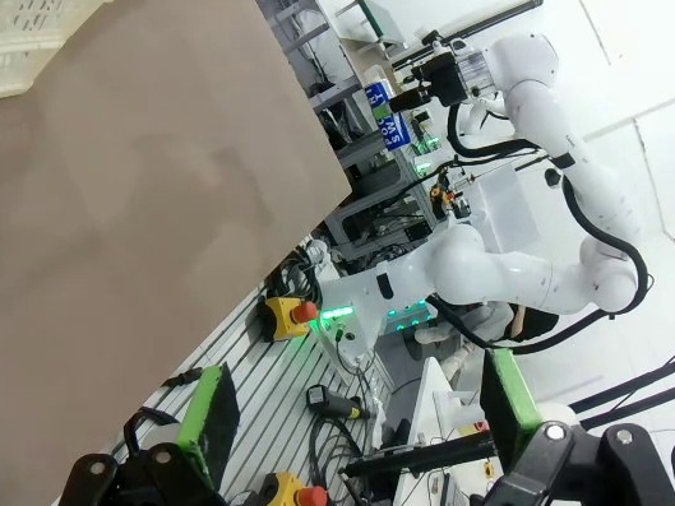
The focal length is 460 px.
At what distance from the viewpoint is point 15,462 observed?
284mm

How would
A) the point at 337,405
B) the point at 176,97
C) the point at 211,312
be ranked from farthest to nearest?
the point at 337,405
the point at 176,97
the point at 211,312

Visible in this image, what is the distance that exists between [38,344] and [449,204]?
2.72m

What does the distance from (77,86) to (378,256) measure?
104.98 inches

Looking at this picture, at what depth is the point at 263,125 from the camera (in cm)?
86.2

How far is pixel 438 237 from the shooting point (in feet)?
3.22

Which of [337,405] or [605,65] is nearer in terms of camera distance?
[337,405]

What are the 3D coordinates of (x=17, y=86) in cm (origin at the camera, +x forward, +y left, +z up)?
(37.6, 33.2, 17.1)

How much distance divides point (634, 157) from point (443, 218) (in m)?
2.60

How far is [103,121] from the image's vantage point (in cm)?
50.0

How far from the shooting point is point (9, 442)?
0.29m

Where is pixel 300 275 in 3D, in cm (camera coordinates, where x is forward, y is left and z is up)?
(104.5, 8.4, -5.2)

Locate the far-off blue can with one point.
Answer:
(388, 130)

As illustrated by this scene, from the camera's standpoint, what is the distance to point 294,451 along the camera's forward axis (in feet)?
2.69

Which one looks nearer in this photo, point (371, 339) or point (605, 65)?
point (371, 339)

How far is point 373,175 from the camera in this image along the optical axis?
310.9 cm

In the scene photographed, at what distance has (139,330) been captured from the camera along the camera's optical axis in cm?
46.0

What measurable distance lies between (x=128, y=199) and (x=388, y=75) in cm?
256.3
